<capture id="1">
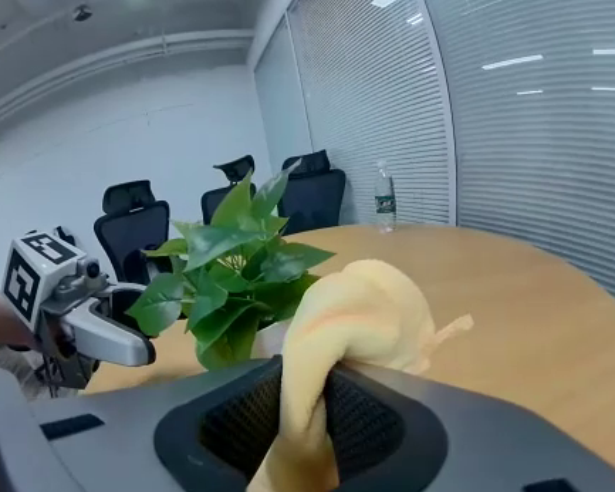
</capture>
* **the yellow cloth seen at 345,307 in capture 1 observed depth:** 0.11 metres
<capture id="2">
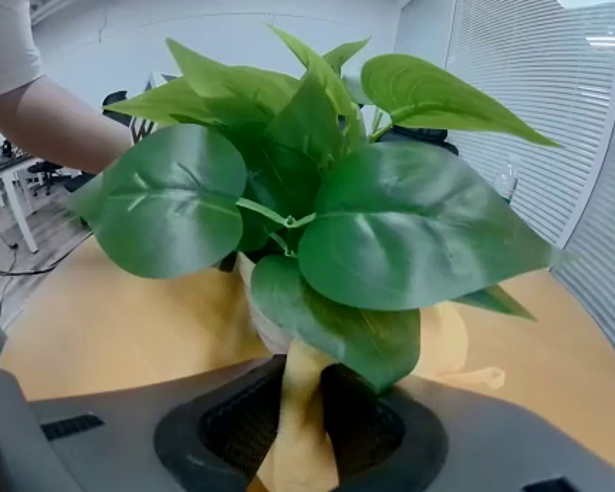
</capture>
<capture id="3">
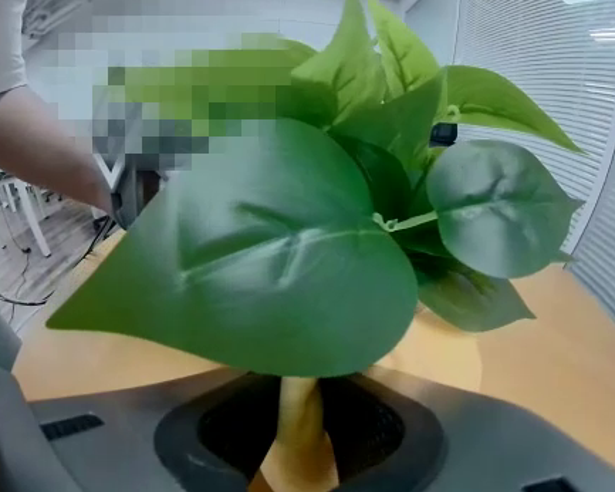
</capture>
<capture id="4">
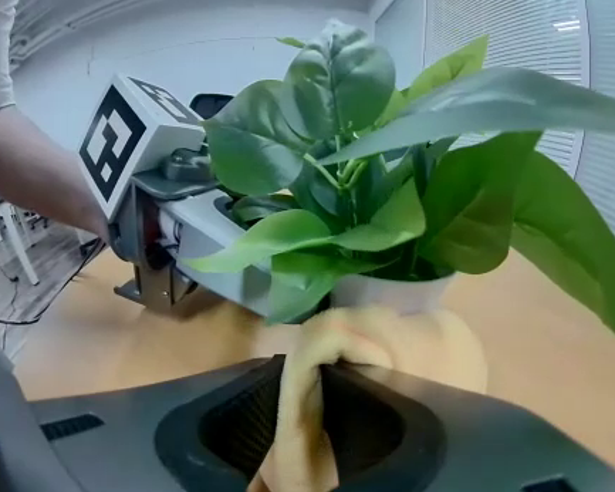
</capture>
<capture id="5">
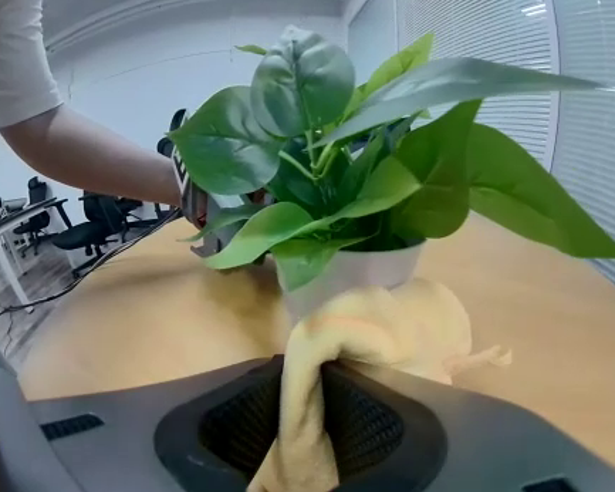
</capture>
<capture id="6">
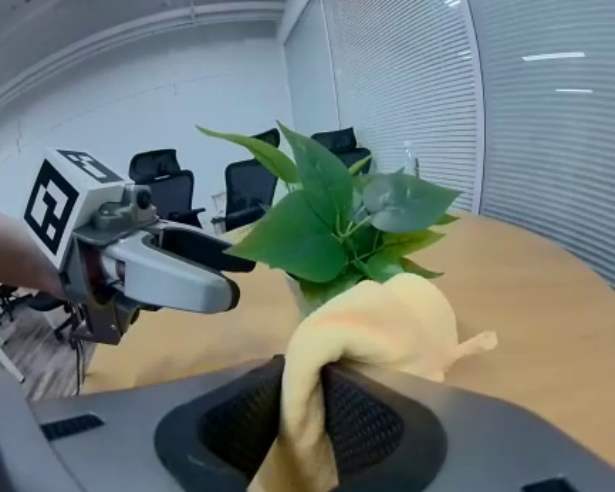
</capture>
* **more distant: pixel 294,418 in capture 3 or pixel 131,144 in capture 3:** Pixel 131,144 in capture 3
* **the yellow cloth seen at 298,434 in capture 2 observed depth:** 0.09 metres
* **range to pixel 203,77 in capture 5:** 2.07 metres
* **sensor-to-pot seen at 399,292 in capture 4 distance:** 0.11 metres
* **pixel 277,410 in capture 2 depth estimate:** 0.09 metres
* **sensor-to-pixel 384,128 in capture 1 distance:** 0.98 metres
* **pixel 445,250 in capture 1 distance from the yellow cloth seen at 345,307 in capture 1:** 0.50 metres
